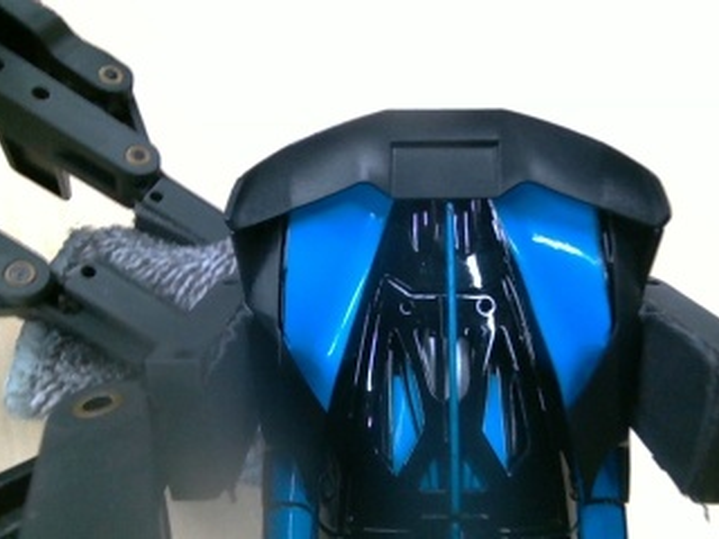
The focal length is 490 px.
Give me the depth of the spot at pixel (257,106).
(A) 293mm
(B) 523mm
(A)
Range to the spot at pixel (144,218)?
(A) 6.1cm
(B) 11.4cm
(B)
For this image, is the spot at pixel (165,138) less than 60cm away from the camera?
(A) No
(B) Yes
(B)
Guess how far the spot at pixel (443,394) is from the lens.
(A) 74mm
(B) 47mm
(A)
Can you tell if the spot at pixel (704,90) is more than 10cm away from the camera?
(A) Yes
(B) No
(A)
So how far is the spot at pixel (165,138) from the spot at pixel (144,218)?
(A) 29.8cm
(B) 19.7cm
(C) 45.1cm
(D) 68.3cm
(B)
